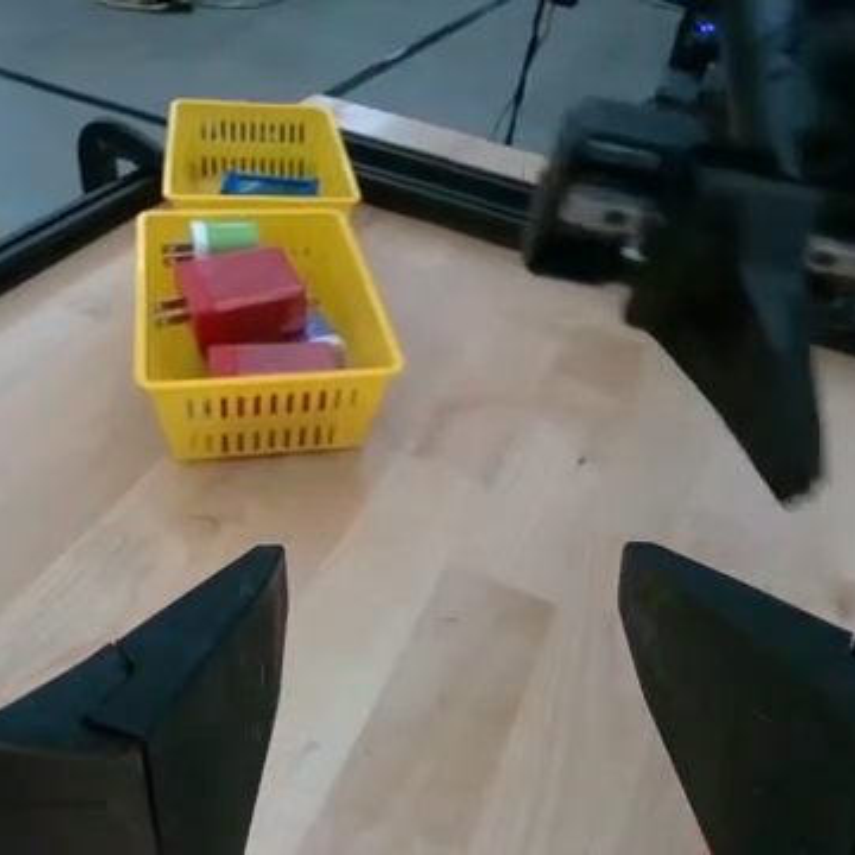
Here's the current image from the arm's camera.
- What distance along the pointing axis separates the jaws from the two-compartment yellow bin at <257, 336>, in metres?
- Around 0.267 m forward.
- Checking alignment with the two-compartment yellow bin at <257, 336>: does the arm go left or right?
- Easy: left.
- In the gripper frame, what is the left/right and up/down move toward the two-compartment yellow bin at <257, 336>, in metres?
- You'd move 0.069 m left and 0.026 m down.
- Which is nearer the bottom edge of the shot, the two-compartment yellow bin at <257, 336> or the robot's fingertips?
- The robot's fingertips are nearer the bottom of the shot than the two-compartment yellow bin at <257, 336>.
